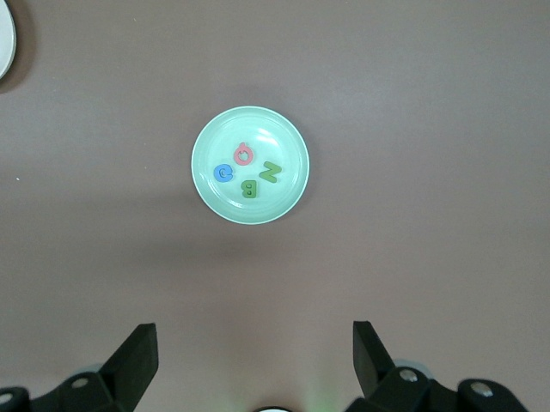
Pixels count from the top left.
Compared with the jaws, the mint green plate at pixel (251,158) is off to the left.
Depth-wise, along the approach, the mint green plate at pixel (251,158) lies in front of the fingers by 43 cm.
